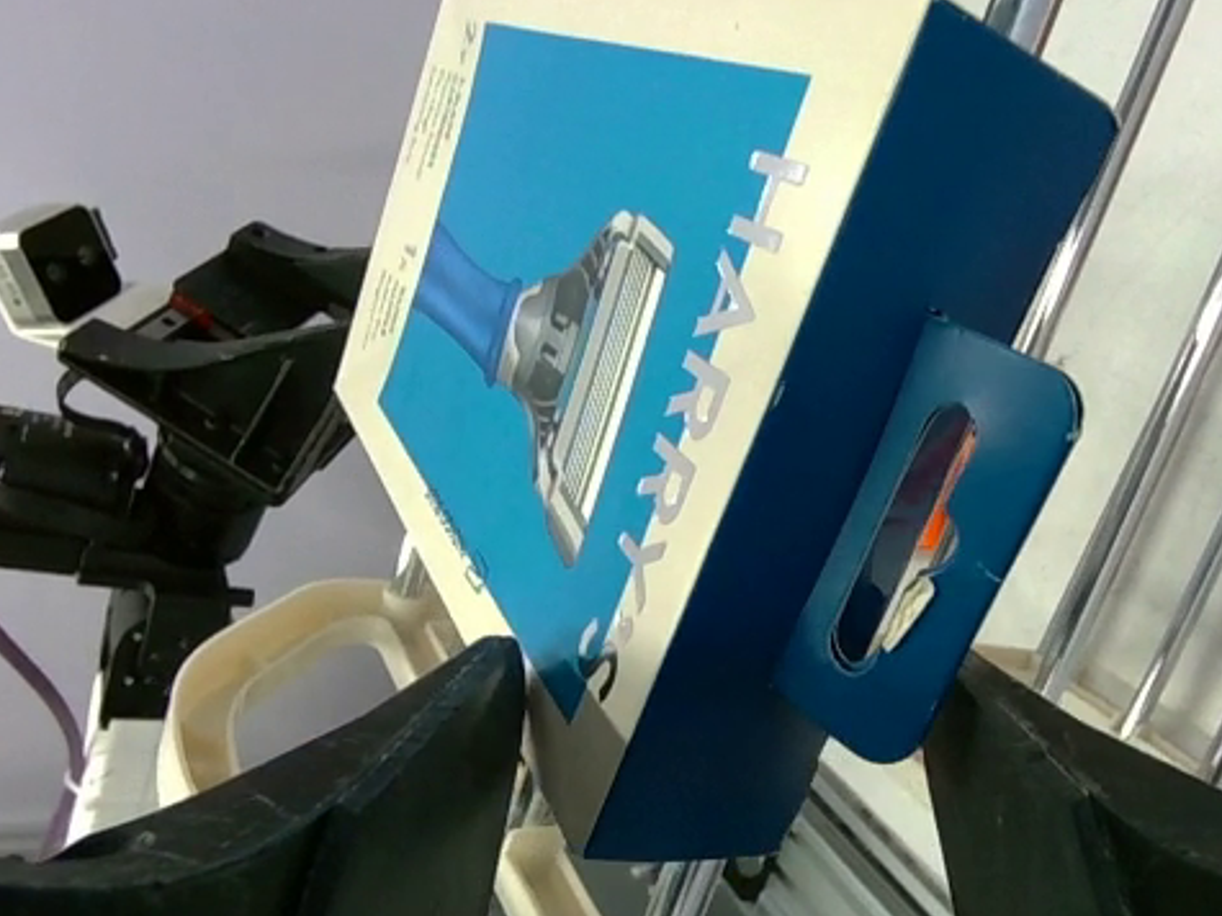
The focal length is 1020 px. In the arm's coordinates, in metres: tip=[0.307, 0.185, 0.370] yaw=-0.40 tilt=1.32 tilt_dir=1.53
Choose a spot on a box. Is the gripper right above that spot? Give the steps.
Box: at (708, 263)
Going straight down, the gripper lands at: (703, 638)
Error right in the image ~ 0.030 m
Error up in the image ~ 0.042 m
Image right, in the arm's axes = (cos(yaw), sin(yaw)) = (cos(-0.40), sin(-0.40)) = (0.921, -0.389)
Image up, in the arm's axes = (-sin(yaw), cos(yaw)) = (0.389, 0.921)
Move = error right * image right + error up * image up = 0.030 * (0.921, -0.389) + 0.042 * (0.389, 0.921) = (0.044, 0.027) m
Target = tip + move = (0.307, 0.185) + (0.044, 0.027) = (0.351, 0.212) m
Distance to move = sqrt(0.044**2 + 0.027**2) = 0.052 m
Lined up (within 0.02 m)? 0.052 >= 0.02, so no
